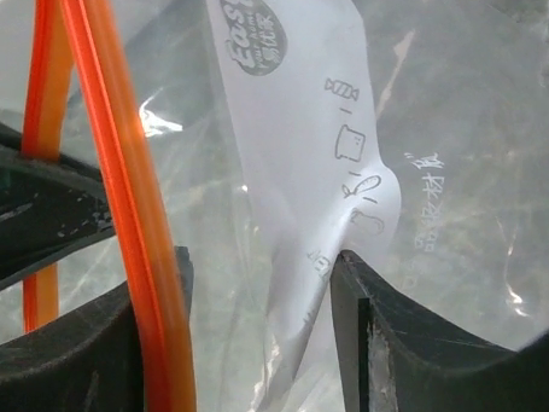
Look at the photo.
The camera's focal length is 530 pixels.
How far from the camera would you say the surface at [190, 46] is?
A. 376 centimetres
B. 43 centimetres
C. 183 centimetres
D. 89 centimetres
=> B
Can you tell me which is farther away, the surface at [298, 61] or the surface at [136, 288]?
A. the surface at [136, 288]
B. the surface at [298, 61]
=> B
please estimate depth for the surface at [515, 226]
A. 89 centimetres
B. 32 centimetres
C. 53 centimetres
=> B
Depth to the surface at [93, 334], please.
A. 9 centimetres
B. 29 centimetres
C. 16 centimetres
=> A
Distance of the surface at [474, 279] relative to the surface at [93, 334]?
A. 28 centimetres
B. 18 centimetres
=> A
